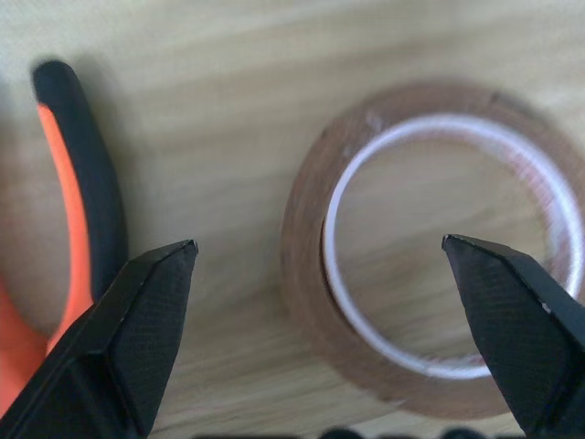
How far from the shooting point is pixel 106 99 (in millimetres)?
128

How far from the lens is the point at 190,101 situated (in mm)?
129

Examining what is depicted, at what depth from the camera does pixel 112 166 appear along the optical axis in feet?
0.386

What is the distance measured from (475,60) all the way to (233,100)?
0.309 ft

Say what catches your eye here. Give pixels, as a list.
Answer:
- tan tape ring [402,275]

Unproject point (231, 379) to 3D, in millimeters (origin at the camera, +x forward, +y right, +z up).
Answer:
(112, -17, -50)

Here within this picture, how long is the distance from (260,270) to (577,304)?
0.080m

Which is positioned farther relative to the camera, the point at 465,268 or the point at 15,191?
the point at 15,191

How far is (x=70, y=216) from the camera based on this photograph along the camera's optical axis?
10.7cm

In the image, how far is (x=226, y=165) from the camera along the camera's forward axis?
0.408 feet

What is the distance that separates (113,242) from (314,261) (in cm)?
6.2

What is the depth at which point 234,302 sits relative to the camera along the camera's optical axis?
0.375ft

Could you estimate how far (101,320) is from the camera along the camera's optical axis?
6.3cm

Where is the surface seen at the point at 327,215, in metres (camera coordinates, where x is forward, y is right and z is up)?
(0.115, 0.013, 0.001)

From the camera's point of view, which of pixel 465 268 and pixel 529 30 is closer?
pixel 465 268

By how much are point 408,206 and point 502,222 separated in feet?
0.115

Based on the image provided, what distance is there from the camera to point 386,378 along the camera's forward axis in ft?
0.362
